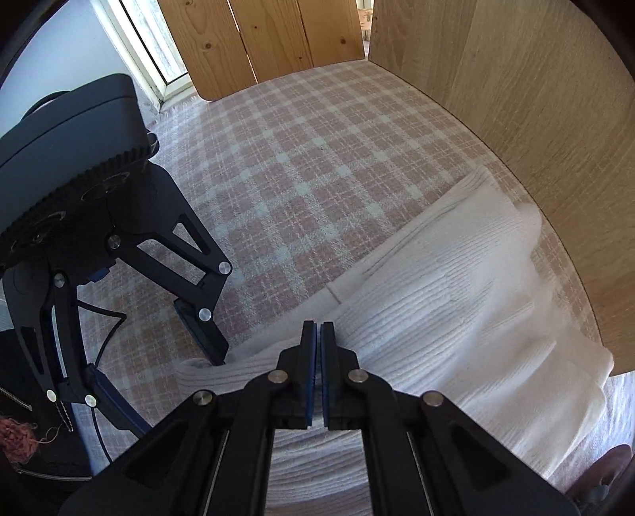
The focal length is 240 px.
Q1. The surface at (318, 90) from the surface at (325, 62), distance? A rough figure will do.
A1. 9 cm

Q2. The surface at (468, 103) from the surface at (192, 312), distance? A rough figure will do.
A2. 33 cm

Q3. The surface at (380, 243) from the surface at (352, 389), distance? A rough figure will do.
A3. 12 cm

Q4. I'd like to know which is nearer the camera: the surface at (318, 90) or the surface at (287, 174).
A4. the surface at (287, 174)

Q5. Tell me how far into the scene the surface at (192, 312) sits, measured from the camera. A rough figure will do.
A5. 13 cm

